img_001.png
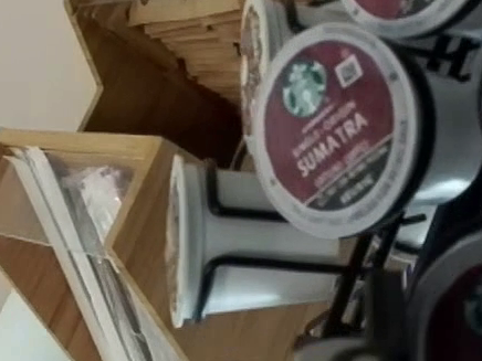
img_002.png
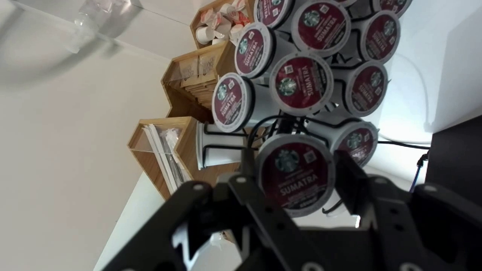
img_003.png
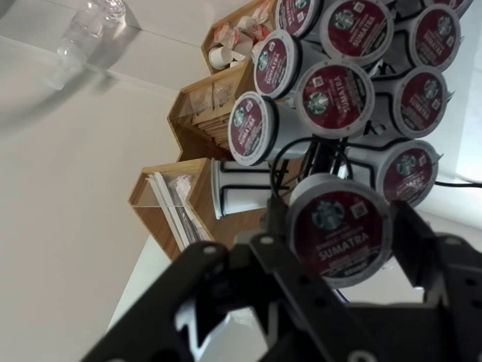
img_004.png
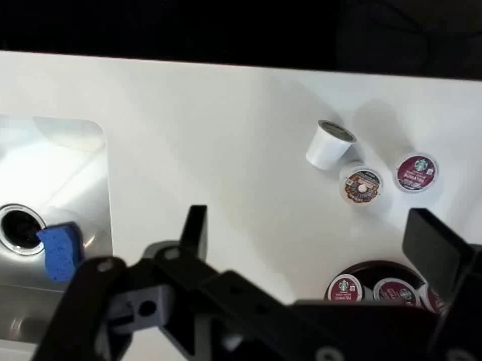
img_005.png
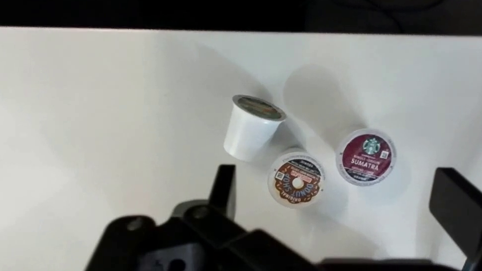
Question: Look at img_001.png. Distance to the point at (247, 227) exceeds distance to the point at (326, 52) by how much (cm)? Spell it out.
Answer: Six centimetres.

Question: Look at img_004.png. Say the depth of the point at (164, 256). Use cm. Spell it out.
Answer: Eleven centimetres.

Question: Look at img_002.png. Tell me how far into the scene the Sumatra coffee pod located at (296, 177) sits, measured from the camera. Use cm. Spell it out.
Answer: Fifteen centimetres.

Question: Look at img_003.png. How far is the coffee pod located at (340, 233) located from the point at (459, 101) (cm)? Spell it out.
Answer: Fifty-five centimetres.

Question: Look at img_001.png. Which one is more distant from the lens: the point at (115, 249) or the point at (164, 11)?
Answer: The point at (164, 11).

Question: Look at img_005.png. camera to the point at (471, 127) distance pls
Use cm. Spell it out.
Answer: Thirty-three centimetres.

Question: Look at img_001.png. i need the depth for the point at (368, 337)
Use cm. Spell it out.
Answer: Thirteen centimetres.

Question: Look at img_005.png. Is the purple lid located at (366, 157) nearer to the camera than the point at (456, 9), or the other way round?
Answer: The purple lid located at (366, 157).

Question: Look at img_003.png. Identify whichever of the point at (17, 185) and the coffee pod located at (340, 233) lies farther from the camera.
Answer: The point at (17, 185).

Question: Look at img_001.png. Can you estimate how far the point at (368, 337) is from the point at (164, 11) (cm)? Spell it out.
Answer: Thirty-six centimetres.

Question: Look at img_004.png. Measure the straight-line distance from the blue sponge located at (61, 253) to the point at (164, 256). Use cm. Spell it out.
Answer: Seventy-seven centimetres.

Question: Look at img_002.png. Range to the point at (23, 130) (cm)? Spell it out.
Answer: Fifty-five centimetres.

